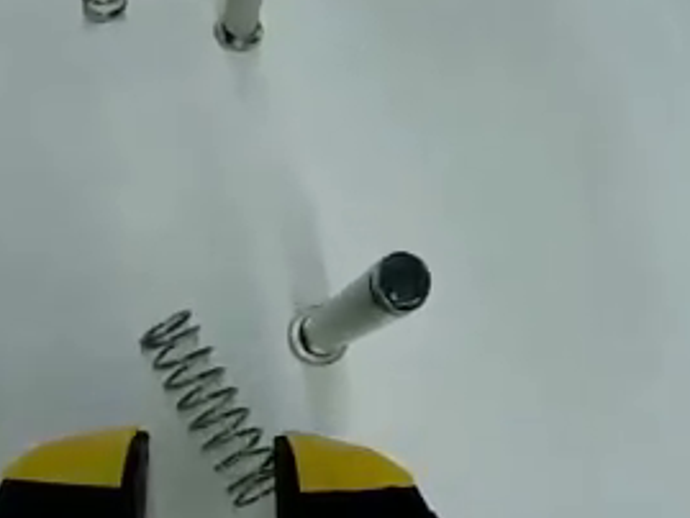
How far is the surface at (321, 91) from where the picture was taken?
About 17.9 cm.
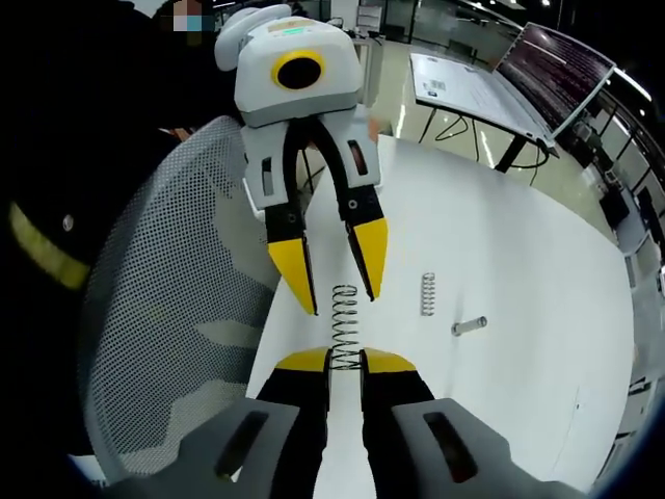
How far is the surface at (329, 246) from where the picture was taken?
About 28.1 cm.
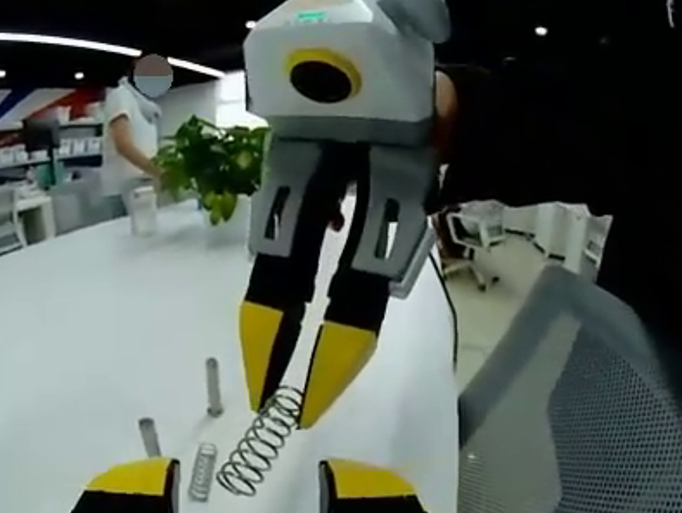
How far is the surface at (52, 428) from where the picture was taken?
About 23.2 cm.
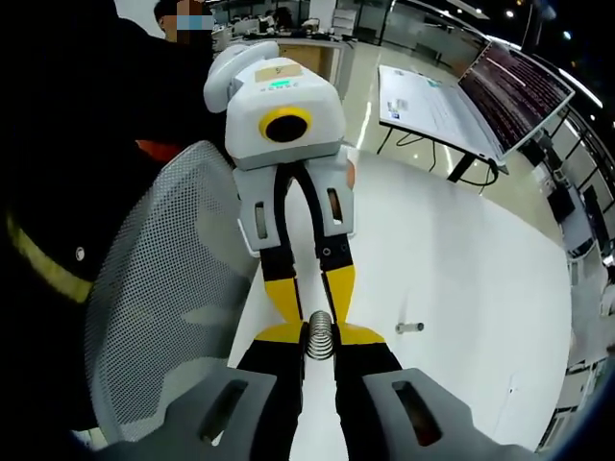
How far is the surface at (263, 210) from where the picture was taken?
About 13.9 cm.
